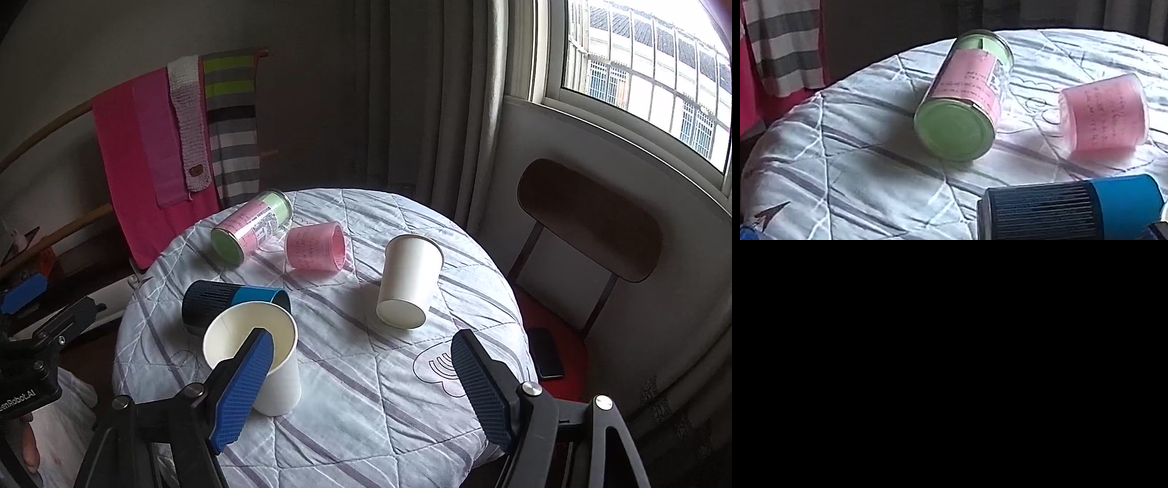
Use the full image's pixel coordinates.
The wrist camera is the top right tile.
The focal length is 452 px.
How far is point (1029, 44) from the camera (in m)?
0.556
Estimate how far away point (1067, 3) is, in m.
1.144
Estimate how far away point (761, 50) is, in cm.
102.5
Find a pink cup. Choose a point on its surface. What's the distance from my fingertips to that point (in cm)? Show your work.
Where the fingertips would meet: pixel (943, 214), depth ≈ 13.1 cm
Pink cup: pixel (1105, 120), depth ≈ 34.7 cm
Forward = object depth - fingertip depth = 34.7 - 13.1 = 21.6 cm
Right of the fingertips ≈ 13.0 cm
Down from the fingertips ≈ -1.6 cm
Total distance = sqrt(forward^2 + right^2 + down^2) = sqrt(21.6^2 + 13.0^2 + (-1.6)^2) = 25.3 cm
